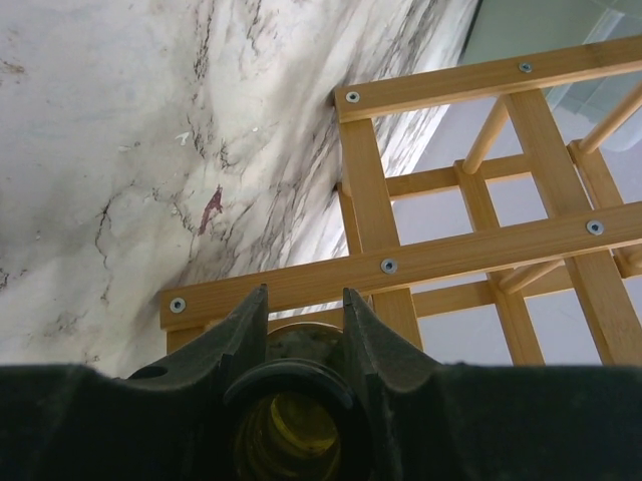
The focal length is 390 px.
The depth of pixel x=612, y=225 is 19 centimeters.
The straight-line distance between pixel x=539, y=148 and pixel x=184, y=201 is 19 centimeters.
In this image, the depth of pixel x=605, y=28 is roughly 33 centimeters.
